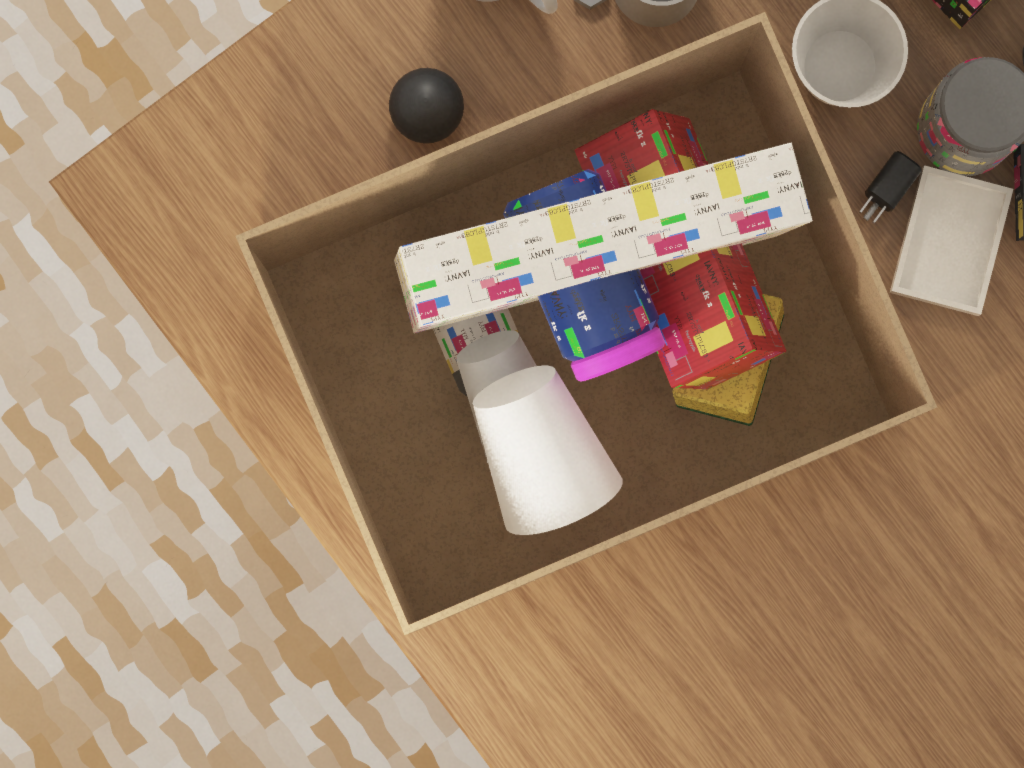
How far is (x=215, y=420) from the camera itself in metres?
3.13

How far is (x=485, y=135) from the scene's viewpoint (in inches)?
91.52

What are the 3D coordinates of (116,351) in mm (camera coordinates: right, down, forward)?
(-371, -30, 3136)

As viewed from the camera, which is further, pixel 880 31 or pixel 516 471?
pixel 880 31

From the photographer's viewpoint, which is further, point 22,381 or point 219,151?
point 22,381

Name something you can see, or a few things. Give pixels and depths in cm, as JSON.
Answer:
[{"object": "cup", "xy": [542, 452], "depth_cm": 233.6}, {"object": "box", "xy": [601, 237], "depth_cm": 230.2}]

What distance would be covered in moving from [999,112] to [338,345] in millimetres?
524

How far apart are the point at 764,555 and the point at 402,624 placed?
1.146ft

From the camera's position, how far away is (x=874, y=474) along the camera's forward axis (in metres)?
2.53

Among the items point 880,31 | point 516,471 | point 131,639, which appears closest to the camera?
point 516,471

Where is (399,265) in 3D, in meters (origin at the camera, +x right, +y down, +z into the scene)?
(-0.081, -0.085, 2.397)

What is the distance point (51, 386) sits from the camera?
123.38 inches

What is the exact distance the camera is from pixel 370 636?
311.9 centimetres

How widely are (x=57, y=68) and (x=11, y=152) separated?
0.09 metres

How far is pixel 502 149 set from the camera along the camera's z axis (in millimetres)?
2419

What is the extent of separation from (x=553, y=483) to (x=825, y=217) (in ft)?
0.94

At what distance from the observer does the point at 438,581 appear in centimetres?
252.1

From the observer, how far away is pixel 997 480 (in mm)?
2530
